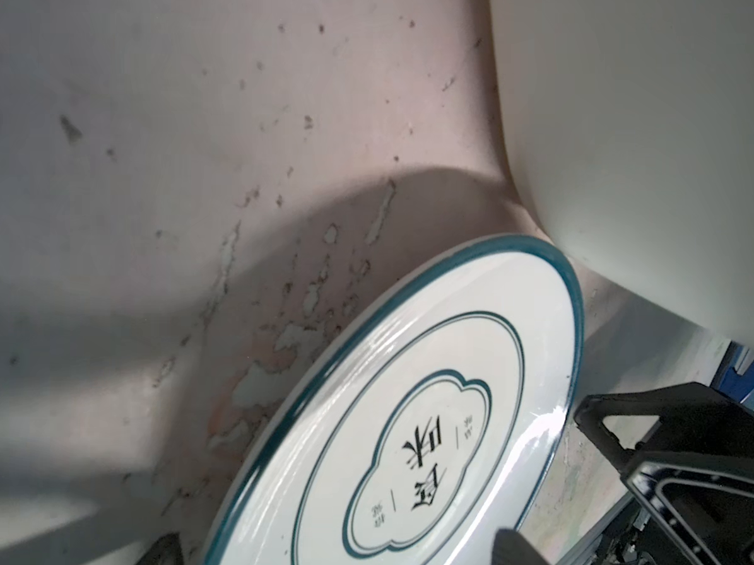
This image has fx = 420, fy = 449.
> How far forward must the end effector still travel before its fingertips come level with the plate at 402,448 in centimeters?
3.9
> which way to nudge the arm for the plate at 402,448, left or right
right
